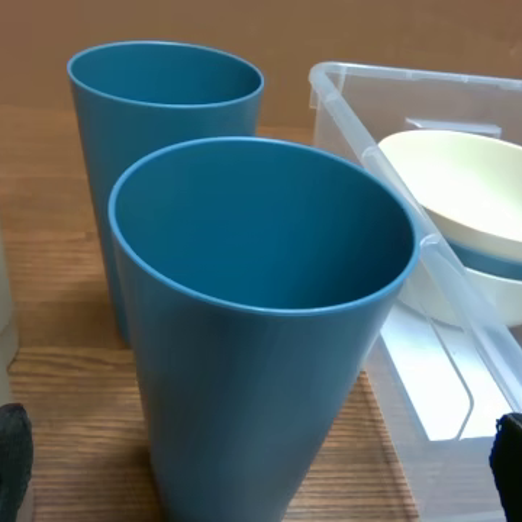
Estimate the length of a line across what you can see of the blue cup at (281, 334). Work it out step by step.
True size ~ 12.8 cm
Edge pixels: (249, 139), (305, 473)
Size in the image = sqrt((305 - 249)**2 + (473 - 139)**2) = 339 px
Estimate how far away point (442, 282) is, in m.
0.184
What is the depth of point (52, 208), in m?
0.406
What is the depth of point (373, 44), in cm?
55.5
